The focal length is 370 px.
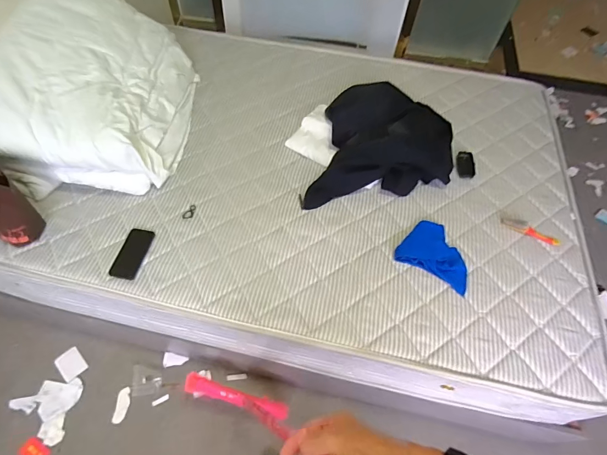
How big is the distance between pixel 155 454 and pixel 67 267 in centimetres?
67.6

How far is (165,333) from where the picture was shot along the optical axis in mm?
1086

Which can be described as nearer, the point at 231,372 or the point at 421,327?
the point at 421,327

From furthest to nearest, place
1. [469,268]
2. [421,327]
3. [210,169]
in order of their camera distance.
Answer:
[210,169] → [469,268] → [421,327]

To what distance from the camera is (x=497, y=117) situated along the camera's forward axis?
146.0 centimetres

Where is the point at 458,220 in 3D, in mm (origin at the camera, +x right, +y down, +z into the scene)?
(490, -21, 1190)

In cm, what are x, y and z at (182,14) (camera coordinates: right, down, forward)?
(-73.7, -129.7, 222.0)

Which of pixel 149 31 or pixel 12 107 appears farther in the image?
pixel 149 31

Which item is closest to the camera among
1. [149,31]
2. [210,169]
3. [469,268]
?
[469,268]

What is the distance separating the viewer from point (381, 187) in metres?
1.231

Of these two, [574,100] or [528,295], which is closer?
[528,295]

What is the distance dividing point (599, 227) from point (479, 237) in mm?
1060

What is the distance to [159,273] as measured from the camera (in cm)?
103.5

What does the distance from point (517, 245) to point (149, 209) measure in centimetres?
113.3

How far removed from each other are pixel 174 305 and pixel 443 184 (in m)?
0.931

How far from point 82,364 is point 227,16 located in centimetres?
197.4

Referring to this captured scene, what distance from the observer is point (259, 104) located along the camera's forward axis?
146.9cm

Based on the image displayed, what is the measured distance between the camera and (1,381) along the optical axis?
1.195 m

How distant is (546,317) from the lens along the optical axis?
1.013 m

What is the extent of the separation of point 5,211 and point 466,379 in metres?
1.256

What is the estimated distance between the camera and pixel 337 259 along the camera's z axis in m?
1.095

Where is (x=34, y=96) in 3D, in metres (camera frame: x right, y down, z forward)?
(-0.781, -0.378, 1.039)

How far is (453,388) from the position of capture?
973 millimetres
